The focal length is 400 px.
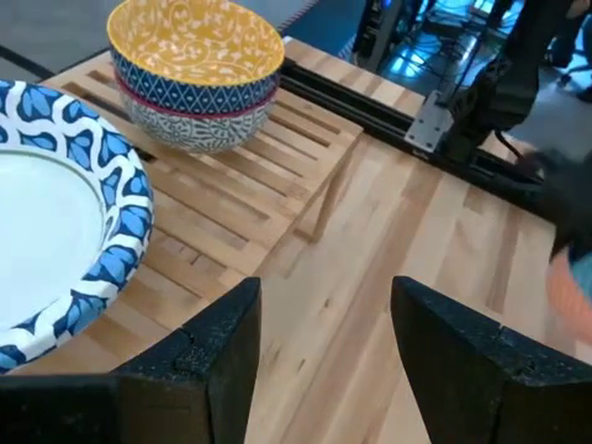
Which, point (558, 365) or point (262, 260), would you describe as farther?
point (262, 260)

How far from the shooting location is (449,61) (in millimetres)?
2726

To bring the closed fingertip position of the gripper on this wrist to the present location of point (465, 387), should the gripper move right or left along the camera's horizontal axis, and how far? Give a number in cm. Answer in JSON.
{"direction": "right", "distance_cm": 2.1}

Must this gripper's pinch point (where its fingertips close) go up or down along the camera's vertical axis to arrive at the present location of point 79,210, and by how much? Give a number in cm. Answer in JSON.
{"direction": "up", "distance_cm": 2.7}

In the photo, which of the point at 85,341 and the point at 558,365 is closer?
the point at 558,365

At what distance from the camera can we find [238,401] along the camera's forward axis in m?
0.078

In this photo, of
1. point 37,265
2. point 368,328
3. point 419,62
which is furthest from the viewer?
point 419,62

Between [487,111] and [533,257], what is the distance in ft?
0.713

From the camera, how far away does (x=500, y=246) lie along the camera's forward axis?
571 millimetres

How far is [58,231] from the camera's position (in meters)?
0.229

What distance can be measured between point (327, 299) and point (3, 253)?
0.325 metres

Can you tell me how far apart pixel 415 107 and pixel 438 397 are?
2.477 feet

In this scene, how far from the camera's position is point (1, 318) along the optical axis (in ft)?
0.638

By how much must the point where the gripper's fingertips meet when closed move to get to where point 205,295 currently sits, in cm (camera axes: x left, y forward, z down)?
(6.5, 13.9, 2.6)

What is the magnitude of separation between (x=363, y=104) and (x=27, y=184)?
0.585m

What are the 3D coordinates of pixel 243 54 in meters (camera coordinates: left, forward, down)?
(0.043, 0.324, -0.135)

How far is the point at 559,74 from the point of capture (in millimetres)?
3211

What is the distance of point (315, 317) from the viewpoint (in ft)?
1.460

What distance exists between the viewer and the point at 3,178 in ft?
0.787

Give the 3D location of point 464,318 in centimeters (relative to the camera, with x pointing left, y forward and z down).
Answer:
(-3.3, 7.9, 1.9)

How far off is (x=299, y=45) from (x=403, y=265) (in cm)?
55.9

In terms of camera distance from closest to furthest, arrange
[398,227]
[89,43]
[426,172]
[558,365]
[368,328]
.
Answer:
[558,365], [368,328], [398,227], [426,172], [89,43]

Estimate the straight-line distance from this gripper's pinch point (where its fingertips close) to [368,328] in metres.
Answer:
0.360

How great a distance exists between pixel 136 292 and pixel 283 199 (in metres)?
0.128

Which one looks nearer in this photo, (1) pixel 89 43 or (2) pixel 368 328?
(2) pixel 368 328

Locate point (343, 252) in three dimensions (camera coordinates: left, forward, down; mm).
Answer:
(-61, 513, 39)

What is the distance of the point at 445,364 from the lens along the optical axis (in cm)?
7.7
